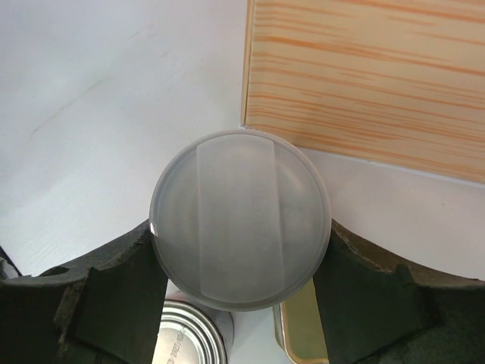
* **width of the white lid @ [241, 223] in scene (centimeters):** 6.7
* **the can @ [195, 333] to the white lid @ [241, 223] straight line (centimeters):** 10.1
